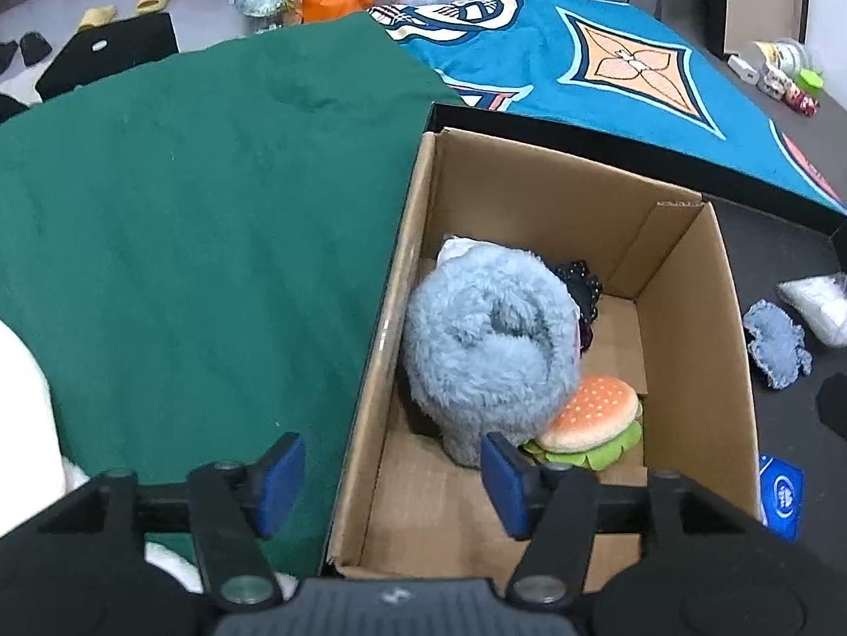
Which vertical edge of the frame is the closest one to the cardboard box at (693,339), right or left?
Answer: right
Was the camera aimed too far right to have the plush hamburger centred?
Answer: no
